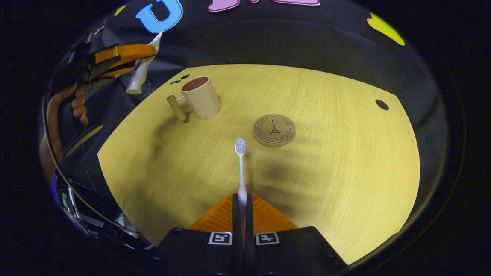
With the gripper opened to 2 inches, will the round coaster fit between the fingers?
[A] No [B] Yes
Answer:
A
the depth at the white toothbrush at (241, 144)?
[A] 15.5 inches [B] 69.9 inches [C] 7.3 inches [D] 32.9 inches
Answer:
C
